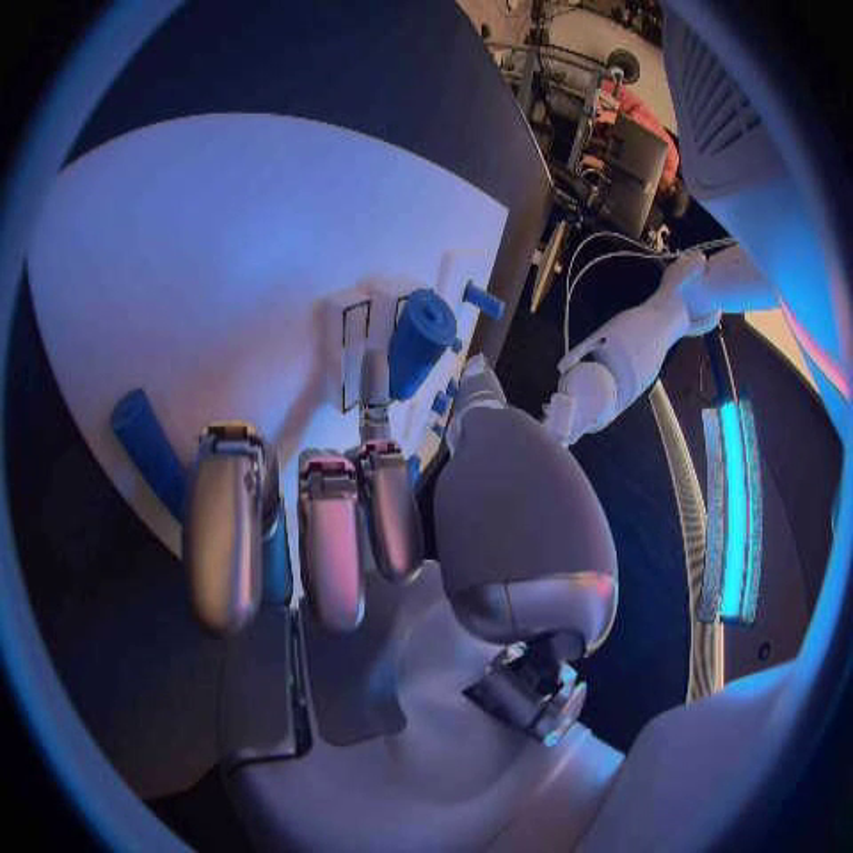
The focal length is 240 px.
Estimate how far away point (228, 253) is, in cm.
6.1
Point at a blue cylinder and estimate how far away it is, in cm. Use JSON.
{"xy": [425, 329], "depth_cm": 13.5}
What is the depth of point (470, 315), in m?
0.298
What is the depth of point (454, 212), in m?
0.165
